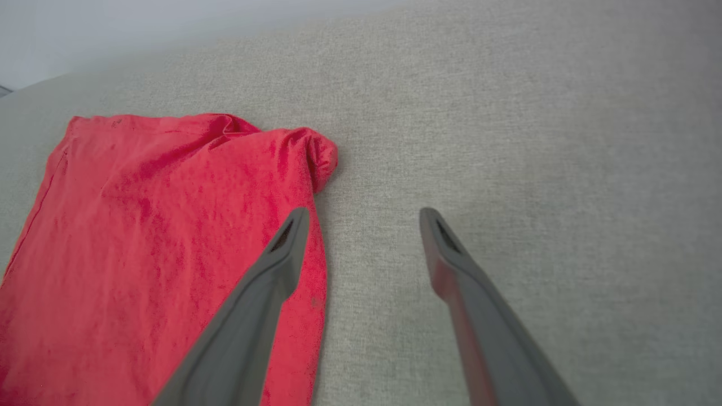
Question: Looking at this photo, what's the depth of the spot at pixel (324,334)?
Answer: 16.2 centimeters

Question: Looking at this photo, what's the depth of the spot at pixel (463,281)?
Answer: 7.5 centimeters

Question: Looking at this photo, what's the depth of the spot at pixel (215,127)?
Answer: 22.0 centimeters

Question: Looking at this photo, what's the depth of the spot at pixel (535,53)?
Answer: 20.2 centimeters

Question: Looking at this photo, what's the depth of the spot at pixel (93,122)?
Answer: 27.7 centimeters

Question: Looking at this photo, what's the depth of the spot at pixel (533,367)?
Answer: 5.5 centimeters

